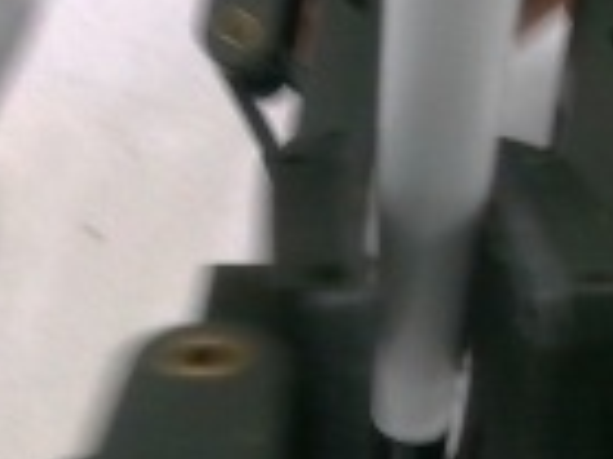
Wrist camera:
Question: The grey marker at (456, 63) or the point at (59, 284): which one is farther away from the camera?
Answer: the point at (59, 284)

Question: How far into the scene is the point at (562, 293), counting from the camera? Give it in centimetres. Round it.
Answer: 8 centimetres

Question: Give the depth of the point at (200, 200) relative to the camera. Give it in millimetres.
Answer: 262 millimetres

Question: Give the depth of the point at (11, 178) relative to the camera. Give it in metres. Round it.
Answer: 0.25 metres

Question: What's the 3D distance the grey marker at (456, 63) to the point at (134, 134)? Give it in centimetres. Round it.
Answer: 19 centimetres

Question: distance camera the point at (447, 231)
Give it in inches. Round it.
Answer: 4 inches

